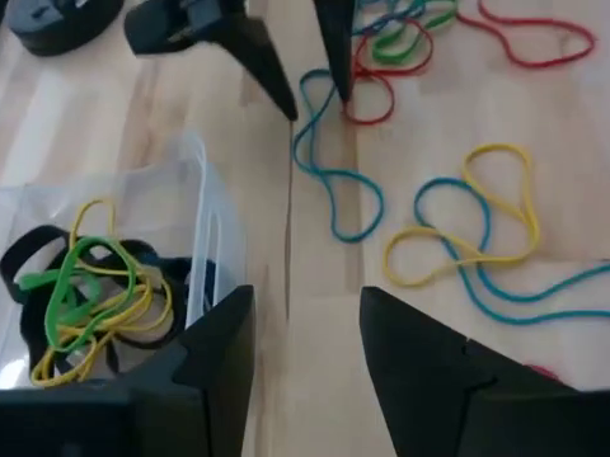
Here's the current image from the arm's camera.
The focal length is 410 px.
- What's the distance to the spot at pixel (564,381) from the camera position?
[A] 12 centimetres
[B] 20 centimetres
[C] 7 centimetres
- B
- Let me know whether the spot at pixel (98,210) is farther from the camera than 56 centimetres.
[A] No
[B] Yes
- A
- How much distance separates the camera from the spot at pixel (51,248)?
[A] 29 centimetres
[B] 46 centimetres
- A
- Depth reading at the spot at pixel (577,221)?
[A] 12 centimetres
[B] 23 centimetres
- B
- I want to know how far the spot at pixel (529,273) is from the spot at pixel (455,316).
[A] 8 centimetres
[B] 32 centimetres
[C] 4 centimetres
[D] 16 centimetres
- C
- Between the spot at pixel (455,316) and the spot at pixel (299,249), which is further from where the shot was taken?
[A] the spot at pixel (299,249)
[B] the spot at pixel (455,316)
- A
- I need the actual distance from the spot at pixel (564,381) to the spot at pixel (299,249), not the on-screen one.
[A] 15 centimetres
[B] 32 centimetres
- A
